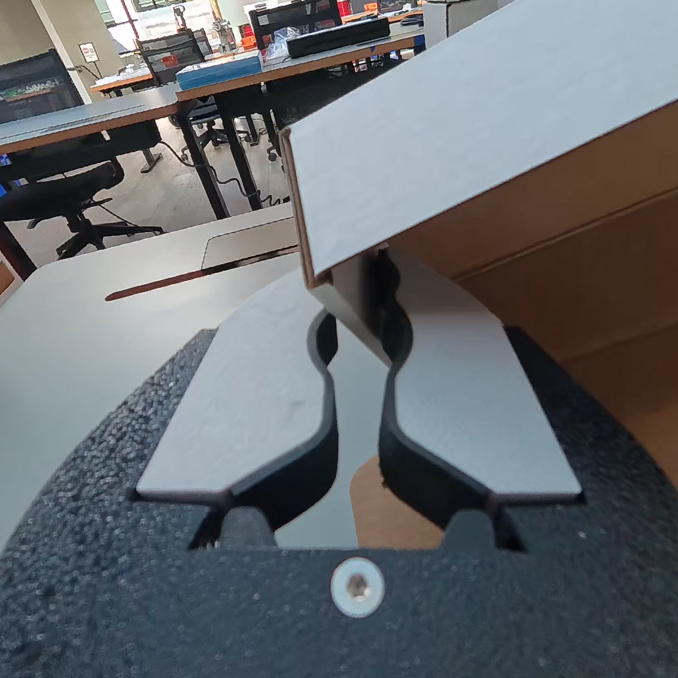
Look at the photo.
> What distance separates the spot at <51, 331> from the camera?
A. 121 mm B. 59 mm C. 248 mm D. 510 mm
D
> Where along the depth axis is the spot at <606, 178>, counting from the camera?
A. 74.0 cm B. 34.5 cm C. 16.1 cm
C
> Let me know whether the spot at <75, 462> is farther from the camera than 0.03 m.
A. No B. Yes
B
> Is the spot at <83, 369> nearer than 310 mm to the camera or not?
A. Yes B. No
B
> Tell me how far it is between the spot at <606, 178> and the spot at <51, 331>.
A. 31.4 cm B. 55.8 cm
B
